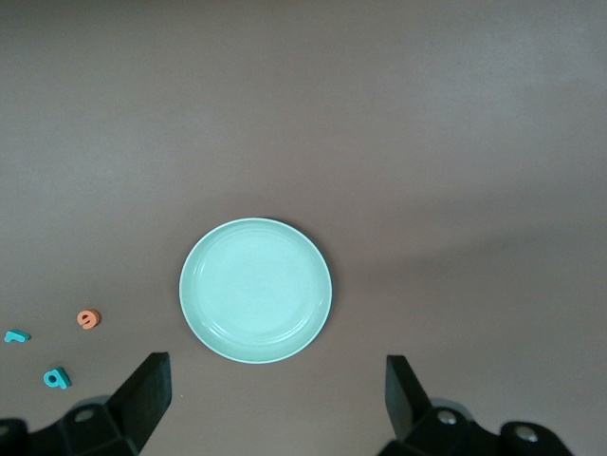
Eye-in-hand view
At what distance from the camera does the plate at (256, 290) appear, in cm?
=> ~49.7 centimetres.
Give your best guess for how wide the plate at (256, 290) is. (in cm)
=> ~19.7 centimetres.
